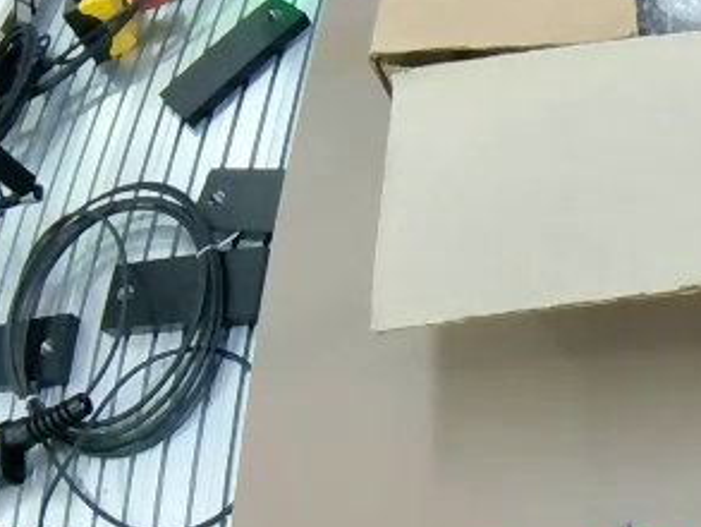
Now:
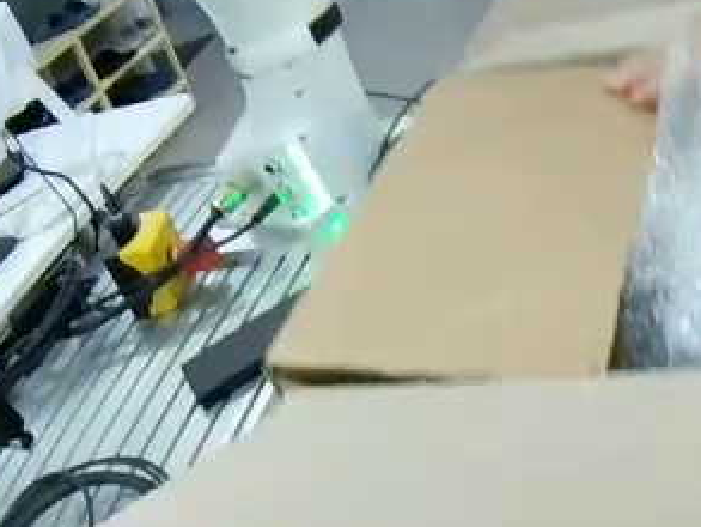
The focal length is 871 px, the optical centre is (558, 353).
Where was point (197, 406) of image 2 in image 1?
[184, 126]
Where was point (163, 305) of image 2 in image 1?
[123, 45]
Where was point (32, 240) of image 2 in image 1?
out of view
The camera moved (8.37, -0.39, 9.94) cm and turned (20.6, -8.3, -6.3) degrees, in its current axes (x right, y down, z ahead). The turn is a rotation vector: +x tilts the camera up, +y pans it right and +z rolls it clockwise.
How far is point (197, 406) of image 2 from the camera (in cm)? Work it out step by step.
In image 1: (184, 126)
Lens distortion: too large to triangulate
Estimated depth ≈ 67.8 cm
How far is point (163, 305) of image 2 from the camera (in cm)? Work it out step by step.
In image 1: (123, 45)
Lens distortion: too large to triangulate
Estimated depth ≈ 78.0 cm
